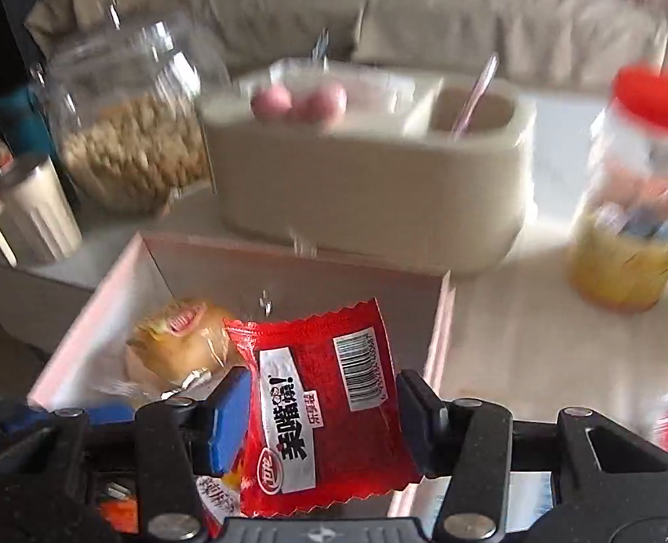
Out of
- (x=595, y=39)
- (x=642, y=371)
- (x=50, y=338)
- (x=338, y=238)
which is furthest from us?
(x=595, y=39)

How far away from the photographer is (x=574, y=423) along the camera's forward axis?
0.270 feet

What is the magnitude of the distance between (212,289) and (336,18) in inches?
49.95

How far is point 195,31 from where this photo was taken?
0.602 meters

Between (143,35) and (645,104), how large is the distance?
1.850ft

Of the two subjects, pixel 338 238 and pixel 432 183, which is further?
pixel 338 238

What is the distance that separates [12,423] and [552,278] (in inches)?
13.04

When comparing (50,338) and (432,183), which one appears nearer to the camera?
(432,183)

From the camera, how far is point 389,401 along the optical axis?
134mm

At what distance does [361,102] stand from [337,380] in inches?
8.56

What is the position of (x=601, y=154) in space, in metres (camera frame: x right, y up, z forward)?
(0.163, 0.070, 0.267)

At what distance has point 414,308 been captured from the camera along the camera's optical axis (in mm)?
260

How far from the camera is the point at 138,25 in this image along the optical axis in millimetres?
556

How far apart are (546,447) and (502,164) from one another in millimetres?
232

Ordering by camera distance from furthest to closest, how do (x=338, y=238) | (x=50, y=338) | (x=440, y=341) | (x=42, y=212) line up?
1. (x=50, y=338)
2. (x=42, y=212)
3. (x=338, y=238)
4. (x=440, y=341)

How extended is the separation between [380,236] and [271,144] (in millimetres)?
93

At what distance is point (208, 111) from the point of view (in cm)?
34.6

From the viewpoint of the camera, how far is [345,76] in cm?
32.0

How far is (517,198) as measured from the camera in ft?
1.025

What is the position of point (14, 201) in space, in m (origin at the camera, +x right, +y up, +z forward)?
(-0.407, 0.088, 0.540)

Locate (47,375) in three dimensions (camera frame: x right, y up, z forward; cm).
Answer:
(-15.8, -5.8, 24.1)

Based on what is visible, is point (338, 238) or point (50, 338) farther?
point (50, 338)

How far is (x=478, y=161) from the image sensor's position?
276mm
